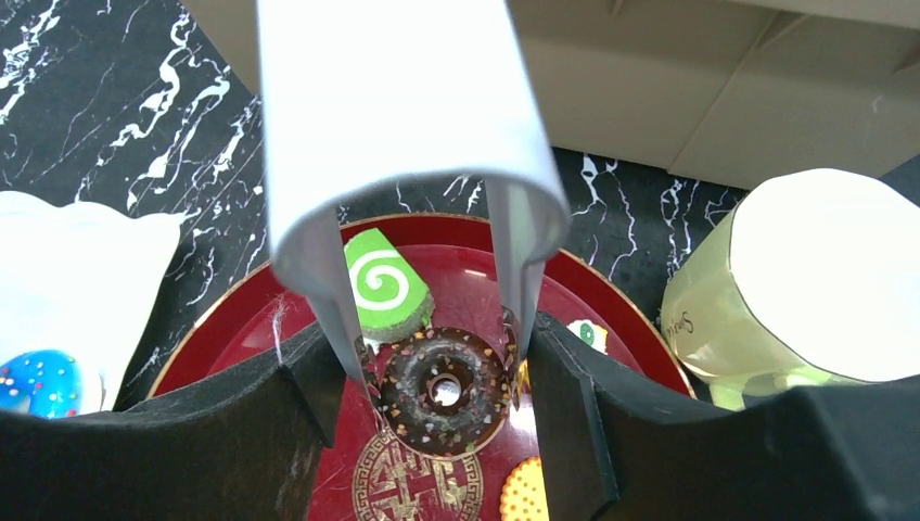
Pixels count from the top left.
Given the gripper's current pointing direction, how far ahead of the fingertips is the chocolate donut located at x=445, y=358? 3.8cm in the pointing direction.
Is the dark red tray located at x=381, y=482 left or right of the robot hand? I'm going with left.
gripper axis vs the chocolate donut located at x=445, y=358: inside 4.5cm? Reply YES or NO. NO.
